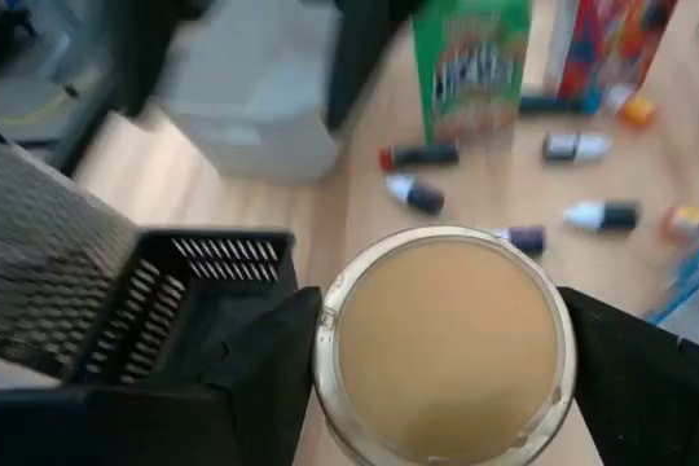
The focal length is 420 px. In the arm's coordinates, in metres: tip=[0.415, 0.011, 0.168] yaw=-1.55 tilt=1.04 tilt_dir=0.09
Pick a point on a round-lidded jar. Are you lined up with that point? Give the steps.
Round-lidded jar: at (444, 344)
Where the gripper would land if lowered vertically: (439, 310)
Gap right in the picture ≈ 0.002 m
Gap up in the picture ≈ -0.016 m
Picture right, in the arm's axes = (cos(yaw), sin(yaw)) = (cos(-1.55), sin(-1.55)) = (0.021, -1.000)
Picture up, in the arm's axes = (-sin(yaw), cos(yaw)) = (1.000, 0.021)
Move = gap right × picture right + gap up × picture up = 0.002 × (0.021, -1.000) + (-0.016) × (1.000, 0.021) = (-0.016, -0.002) m
Goal = tip + move = (0.415, 0.011) + (-0.016, -0.002) = (0.399, 0.009) m
Distance to move = √((-0.016)² + (-0.002)²) = 0.016 m
Lined up (within 0.02 m)? 0.016 < 0.02, so yes
